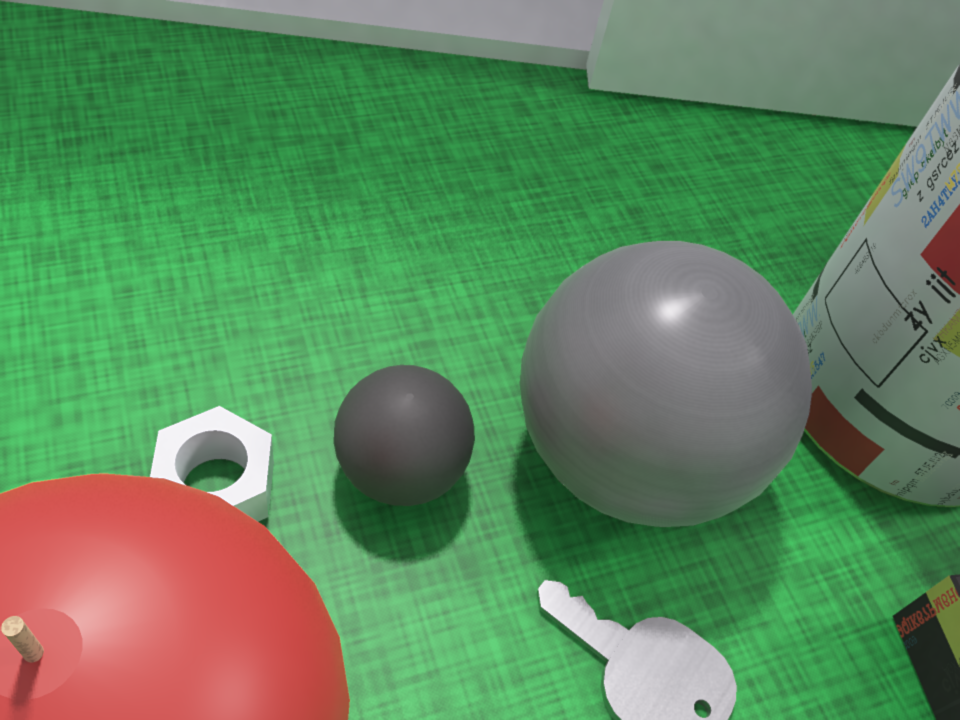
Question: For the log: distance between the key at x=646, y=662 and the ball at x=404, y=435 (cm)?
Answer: 7.5 centimetres

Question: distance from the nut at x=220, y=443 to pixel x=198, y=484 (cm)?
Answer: 1.2 centimetres

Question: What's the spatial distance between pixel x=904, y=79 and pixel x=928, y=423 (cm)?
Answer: 16.2 centimetres

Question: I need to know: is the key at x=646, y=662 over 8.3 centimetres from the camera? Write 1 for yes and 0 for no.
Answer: 1

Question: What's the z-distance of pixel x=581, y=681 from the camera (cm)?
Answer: 20.6 centimetres

